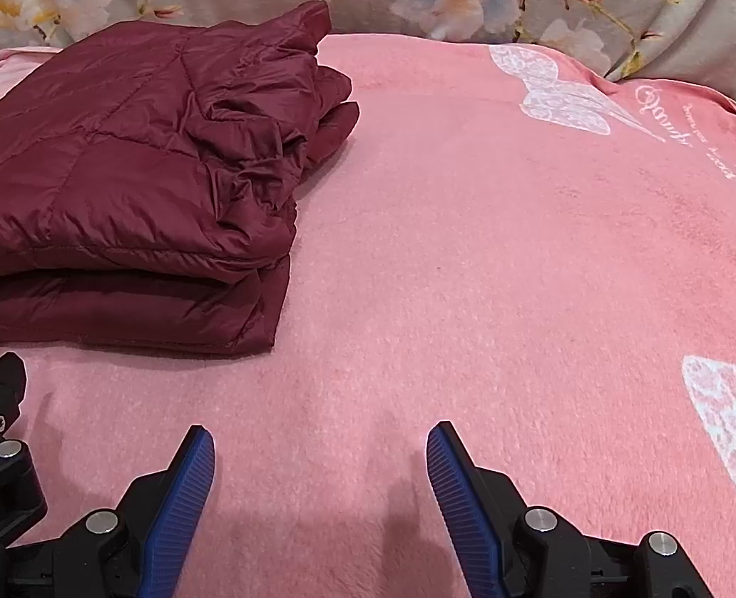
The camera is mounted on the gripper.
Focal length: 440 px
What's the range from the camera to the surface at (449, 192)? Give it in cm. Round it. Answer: About 27 centimetres
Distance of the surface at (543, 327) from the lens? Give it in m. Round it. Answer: About 0.18 metres
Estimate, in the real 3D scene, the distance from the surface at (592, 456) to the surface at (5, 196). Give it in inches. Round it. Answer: About 10 inches
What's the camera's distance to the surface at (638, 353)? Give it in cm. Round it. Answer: About 17 centimetres
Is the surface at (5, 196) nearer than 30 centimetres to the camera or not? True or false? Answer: True
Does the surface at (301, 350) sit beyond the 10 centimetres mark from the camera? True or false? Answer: True
